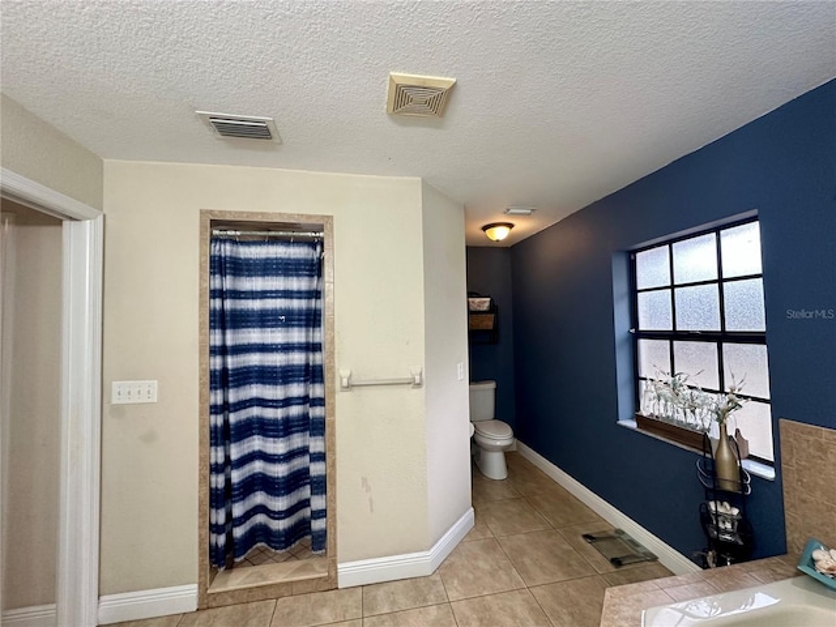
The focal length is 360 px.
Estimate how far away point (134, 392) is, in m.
1.773
